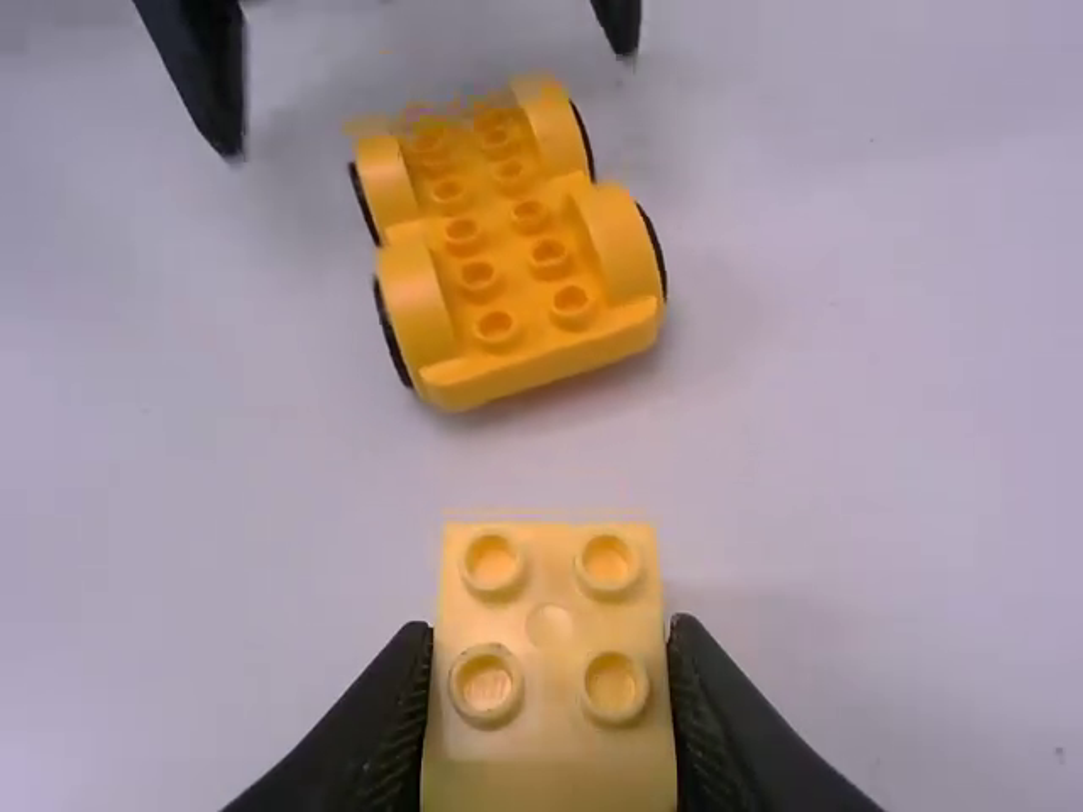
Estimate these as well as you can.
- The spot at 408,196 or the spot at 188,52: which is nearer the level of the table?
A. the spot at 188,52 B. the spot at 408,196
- B.
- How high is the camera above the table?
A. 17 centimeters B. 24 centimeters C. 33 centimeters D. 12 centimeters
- D.
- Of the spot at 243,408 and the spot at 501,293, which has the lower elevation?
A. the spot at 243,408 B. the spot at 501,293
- A.
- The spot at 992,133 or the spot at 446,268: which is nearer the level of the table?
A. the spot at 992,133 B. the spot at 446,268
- A.
